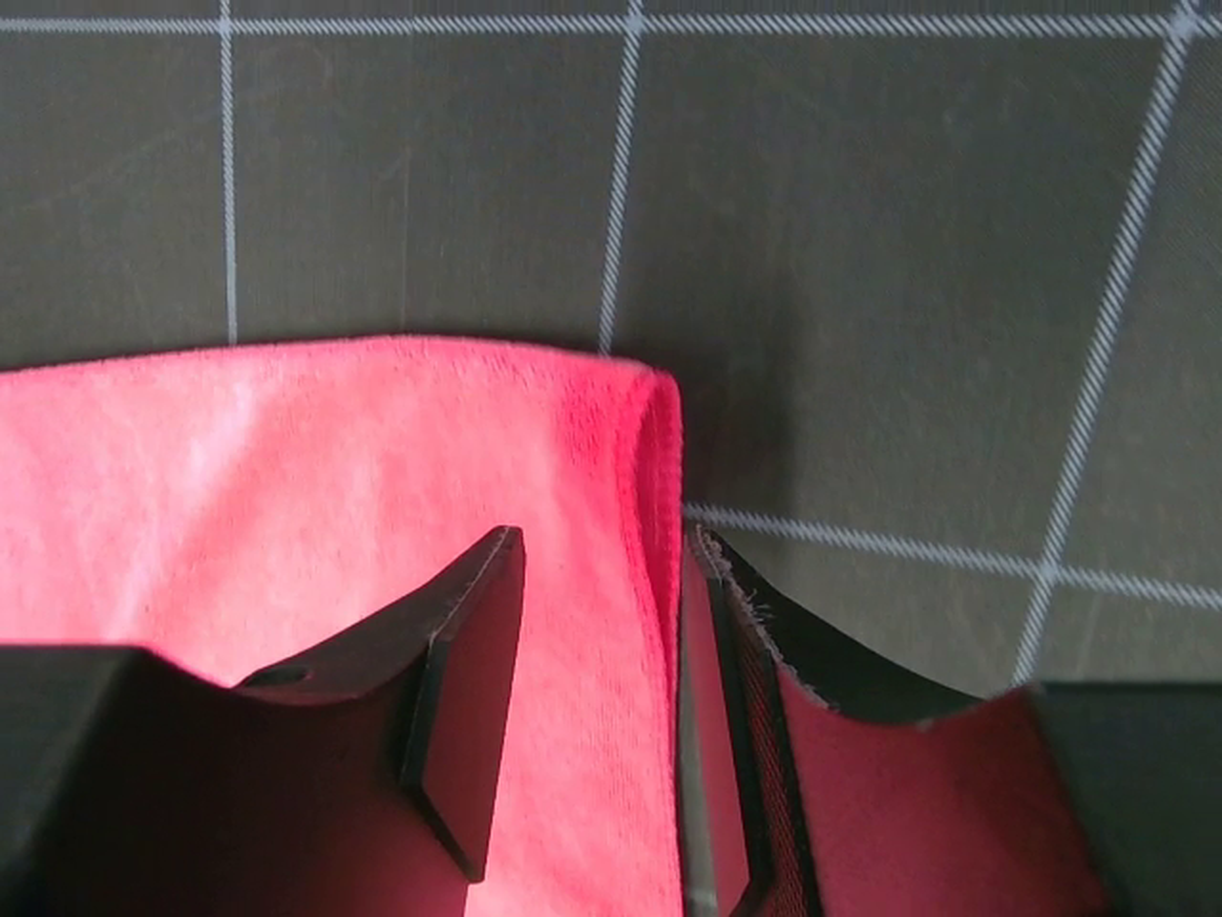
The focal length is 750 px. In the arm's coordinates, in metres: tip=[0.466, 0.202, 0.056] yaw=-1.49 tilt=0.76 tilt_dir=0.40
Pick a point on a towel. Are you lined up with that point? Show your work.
Towel: at (214, 507)
Spot straight below the gripper: (635, 517)
Gap right in the image ≈ -0.127 m
Gap up in the image ≈ -0.007 m
Image right, in the arm's axes = (cos(yaw), sin(yaw)) = (cos(-1.49), sin(-1.49)) = (0.081, -0.997)
Image up, in the arm's axes = (-sin(yaw), cos(yaw)) = (0.997, 0.081)
Move = gap right * image right + gap up * image up = -0.127 * (0.081, -0.997) + (-0.007) * (0.997, 0.081) = (-0.017, 0.126) m
Goal = tip + move = (0.466, 0.202) + (-0.017, 0.126) = (0.449, 0.328) m
Distance to move = sqrt((-0.017)^2 + 0.126^2) = 0.127 m
Lined up (within 0.02 m)? 0.127 >= 0.02, so no
